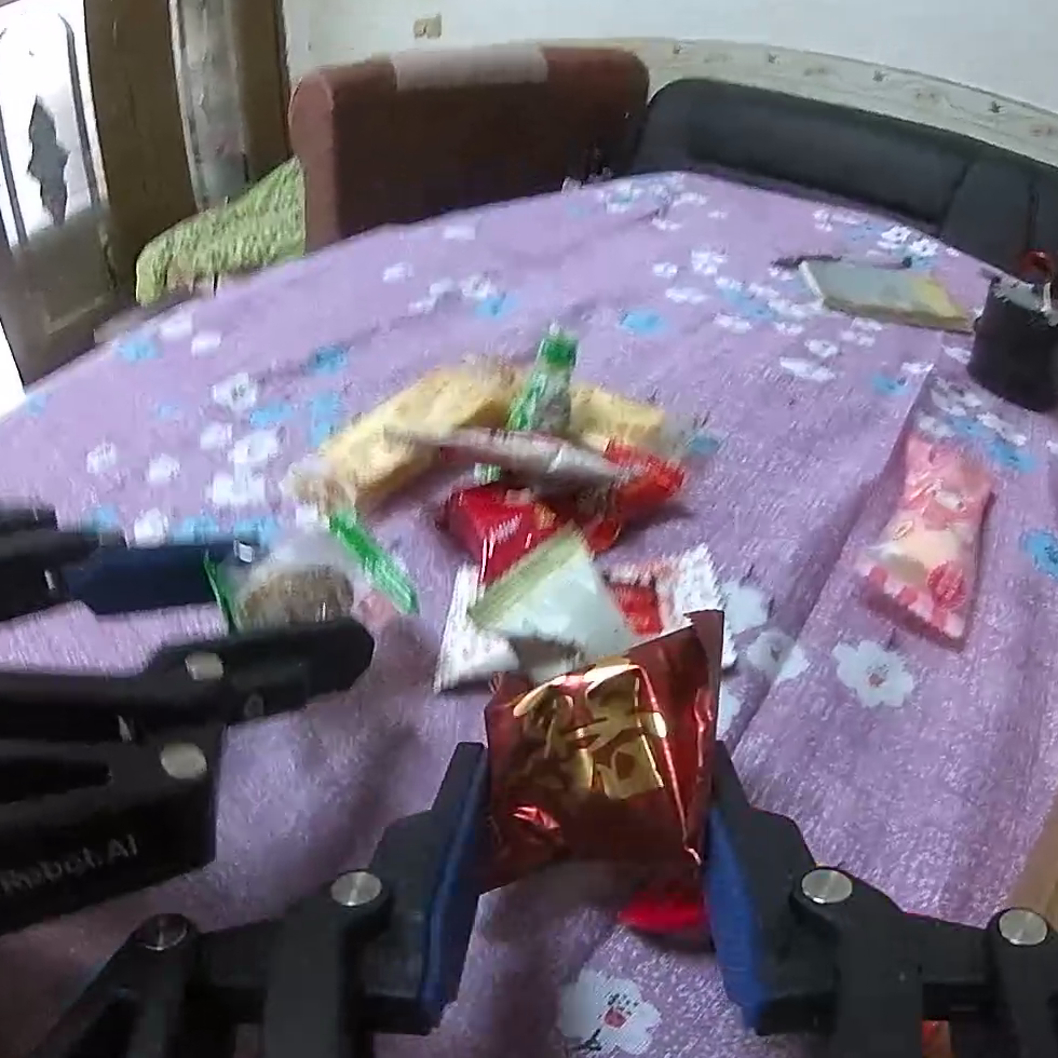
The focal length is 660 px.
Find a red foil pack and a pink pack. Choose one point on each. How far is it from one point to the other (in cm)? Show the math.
Red foil pack: pixel (598, 758), depth ≈ 10.9 cm
Pink pack: pixel (922, 568), depth ≈ 18.6 cm
Offset across the image ≈ 10.6 cm
Depth offset = 18.6 - 10.9 = 7.7 cm
Total distance = √(offset across the image² + depth offset²) = √(10.6² + 7.7²) = 13.1 cm
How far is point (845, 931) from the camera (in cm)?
6.8
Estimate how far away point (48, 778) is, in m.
0.064
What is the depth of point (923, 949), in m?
0.068
